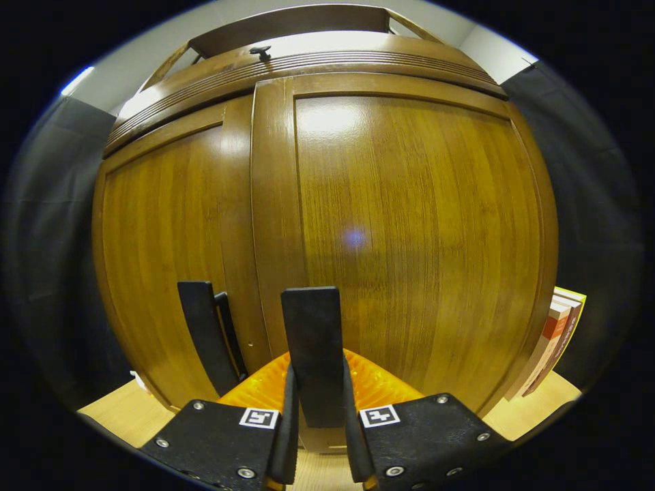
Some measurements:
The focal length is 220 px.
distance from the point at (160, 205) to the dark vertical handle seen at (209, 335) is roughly 0.16 metres
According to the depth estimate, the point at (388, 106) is 0.16 metres from the camera.
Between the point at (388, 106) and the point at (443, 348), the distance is 0.26 metres.
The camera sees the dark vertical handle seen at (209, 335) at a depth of 0.14 metres.
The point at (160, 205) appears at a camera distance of 0.18 metres.
